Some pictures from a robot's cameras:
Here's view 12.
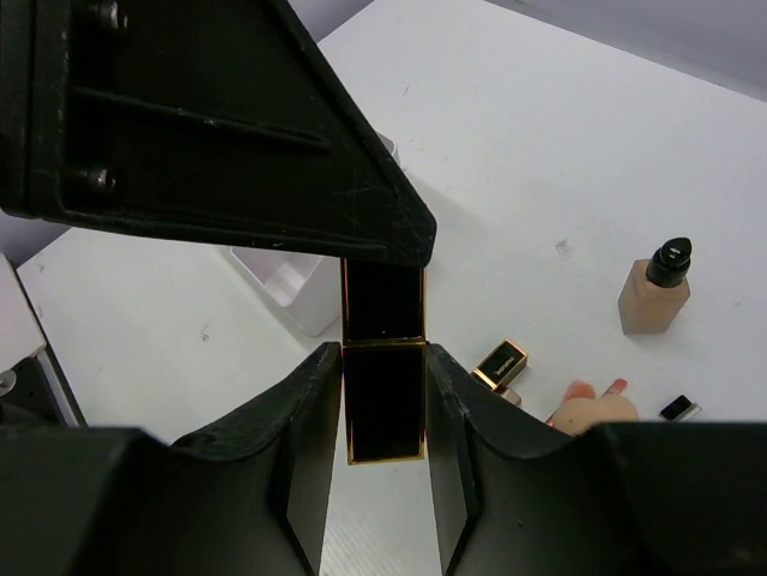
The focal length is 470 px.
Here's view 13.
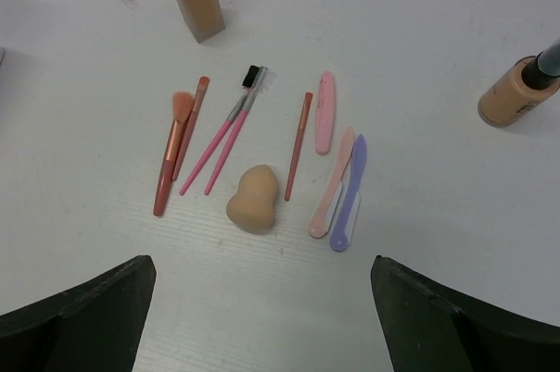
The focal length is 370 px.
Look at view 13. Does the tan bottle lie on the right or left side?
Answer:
Right.
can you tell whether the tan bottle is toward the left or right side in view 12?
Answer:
Right.
